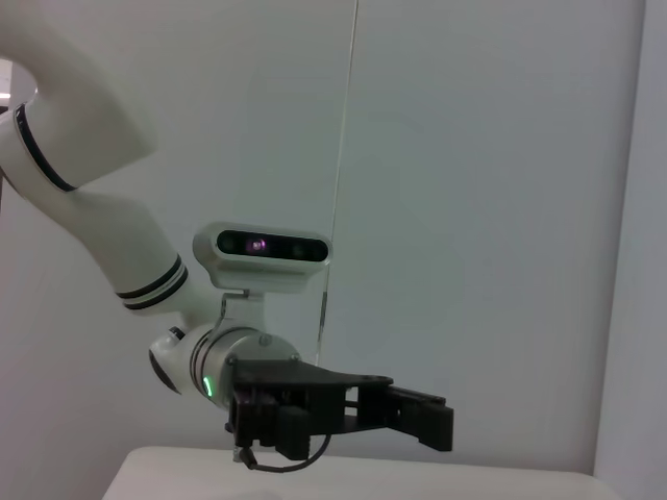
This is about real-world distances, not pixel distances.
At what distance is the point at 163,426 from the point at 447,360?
351 mm

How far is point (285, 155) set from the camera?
2.451 ft

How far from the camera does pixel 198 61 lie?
28.49 inches

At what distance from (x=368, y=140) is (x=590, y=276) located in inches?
13.18

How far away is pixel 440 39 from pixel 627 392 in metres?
0.478

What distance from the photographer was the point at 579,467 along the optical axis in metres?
0.815

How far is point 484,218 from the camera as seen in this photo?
31.07 inches

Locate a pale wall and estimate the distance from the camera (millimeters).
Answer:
(469, 208), 786 millimeters

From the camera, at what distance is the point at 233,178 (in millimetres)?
737

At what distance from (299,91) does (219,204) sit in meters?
0.164

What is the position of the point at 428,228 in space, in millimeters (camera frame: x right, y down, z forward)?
(109, -29, 779)

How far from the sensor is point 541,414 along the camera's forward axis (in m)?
0.811

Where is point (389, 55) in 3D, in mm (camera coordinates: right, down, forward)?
(59, -237, 766)

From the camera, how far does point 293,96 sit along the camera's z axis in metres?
0.746

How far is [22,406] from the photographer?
69.9 cm
